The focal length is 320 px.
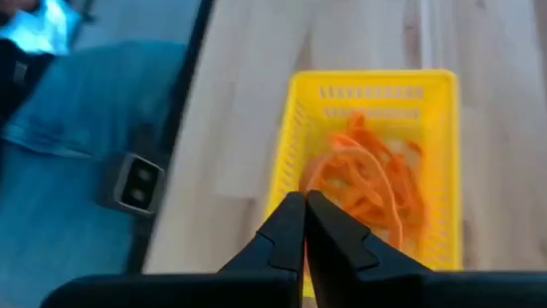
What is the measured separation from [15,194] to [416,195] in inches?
19.90

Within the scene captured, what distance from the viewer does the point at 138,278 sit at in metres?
0.035

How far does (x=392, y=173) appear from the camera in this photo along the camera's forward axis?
0.753ft

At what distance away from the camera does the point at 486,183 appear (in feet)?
0.757

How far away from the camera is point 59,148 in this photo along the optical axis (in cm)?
45.9

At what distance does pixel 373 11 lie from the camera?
1.026ft

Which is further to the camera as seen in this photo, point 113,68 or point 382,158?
point 113,68

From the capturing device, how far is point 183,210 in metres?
0.296

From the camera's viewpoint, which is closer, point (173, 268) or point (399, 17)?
point (173, 268)

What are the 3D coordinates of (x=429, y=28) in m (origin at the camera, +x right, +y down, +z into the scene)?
(0.141, -0.114, 0.289)

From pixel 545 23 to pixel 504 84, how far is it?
0.215 ft

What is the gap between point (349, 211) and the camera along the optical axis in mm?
230

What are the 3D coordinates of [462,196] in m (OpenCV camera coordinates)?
(0.138, 0.031, 0.233)

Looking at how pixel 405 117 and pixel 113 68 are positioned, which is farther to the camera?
pixel 113 68

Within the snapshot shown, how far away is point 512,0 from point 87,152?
0.521 meters

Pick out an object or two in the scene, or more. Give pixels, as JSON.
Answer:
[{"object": "orange rubber band", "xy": [322, 170]}]

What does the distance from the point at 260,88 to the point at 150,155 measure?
12.2 centimetres

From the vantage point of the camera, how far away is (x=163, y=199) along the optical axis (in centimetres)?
30.6
